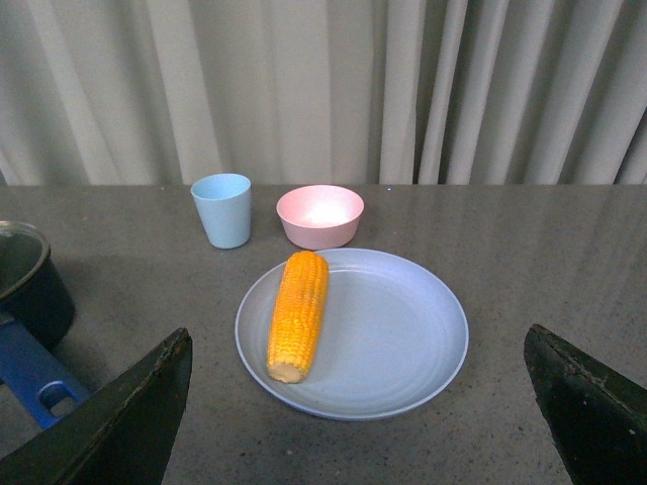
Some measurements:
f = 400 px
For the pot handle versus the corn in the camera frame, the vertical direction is down.
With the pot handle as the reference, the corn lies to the right in the picture.
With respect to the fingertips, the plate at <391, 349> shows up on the right side of the frame.
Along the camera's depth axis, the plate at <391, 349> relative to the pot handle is farther.
